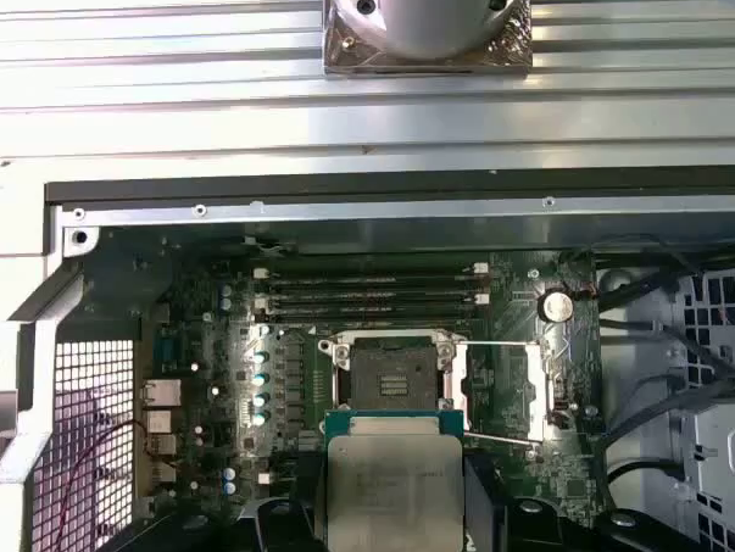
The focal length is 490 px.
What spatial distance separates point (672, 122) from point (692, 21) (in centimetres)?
8.2

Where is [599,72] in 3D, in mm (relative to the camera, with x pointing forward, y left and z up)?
(375, -179, 157)

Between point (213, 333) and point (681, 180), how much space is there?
0.28 metres

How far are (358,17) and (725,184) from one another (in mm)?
266

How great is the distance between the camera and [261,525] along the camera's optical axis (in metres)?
0.10

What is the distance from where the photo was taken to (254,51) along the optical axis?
0.38 meters

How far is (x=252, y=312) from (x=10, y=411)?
156 mm

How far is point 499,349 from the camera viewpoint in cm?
33.2

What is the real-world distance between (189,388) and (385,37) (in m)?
0.28

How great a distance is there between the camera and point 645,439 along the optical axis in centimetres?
33.7

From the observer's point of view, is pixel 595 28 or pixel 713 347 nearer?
pixel 713 347

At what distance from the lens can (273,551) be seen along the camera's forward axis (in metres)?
0.09

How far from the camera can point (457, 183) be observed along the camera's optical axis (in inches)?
7.54

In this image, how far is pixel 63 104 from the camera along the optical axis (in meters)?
0.38

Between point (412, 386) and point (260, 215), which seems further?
point (412, 386)

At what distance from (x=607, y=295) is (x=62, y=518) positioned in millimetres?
352

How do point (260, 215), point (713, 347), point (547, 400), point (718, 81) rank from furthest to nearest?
point (718, 81) > point (713, 347) > point (547, 400) > point (260, 215)

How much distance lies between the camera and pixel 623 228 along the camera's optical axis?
0.922ft

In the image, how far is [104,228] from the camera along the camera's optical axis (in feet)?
0.65

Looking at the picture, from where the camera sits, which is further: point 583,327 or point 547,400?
point 583,327

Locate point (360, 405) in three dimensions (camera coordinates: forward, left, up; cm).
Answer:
(32.5, 0.5, -8.7)

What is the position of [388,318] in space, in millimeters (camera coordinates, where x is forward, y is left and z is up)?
(333, -14, -29)

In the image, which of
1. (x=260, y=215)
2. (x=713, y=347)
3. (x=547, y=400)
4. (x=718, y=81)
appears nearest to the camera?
(x=260, y=215)
